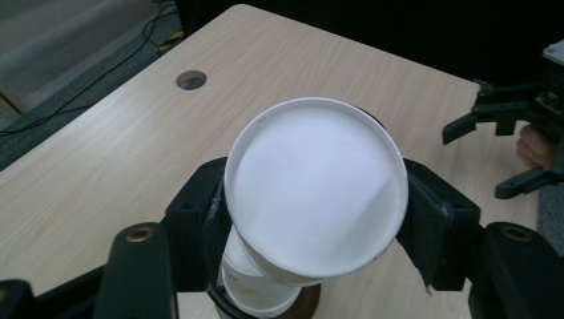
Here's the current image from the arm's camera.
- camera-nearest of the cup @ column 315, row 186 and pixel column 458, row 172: the cup @ column 315, row 186
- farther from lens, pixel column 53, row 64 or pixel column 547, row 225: pixel column 53, row 64
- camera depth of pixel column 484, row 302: 7 cm
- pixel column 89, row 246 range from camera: 31 cm
